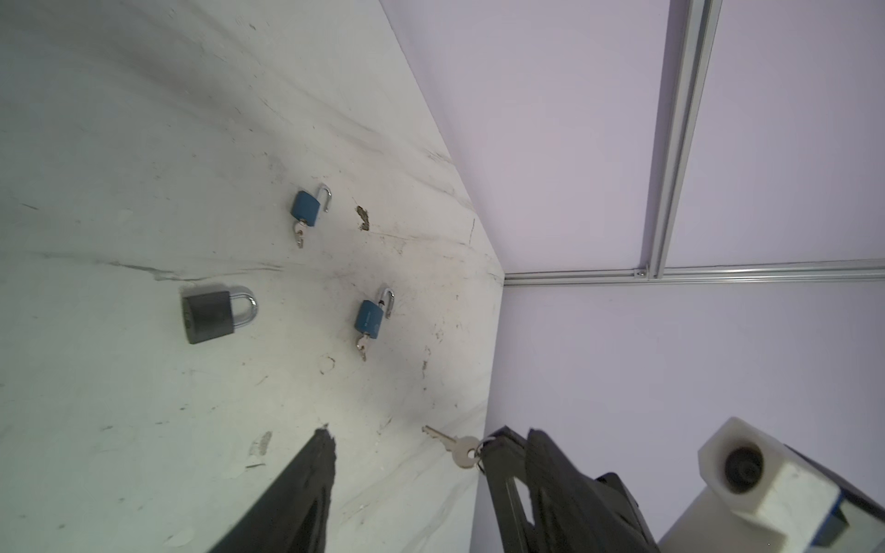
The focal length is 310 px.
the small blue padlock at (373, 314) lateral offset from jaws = 7 cm left
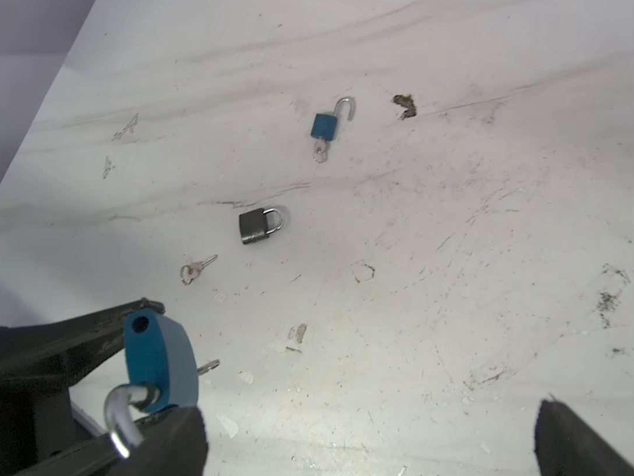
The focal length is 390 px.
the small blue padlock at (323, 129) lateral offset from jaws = 4 cm left
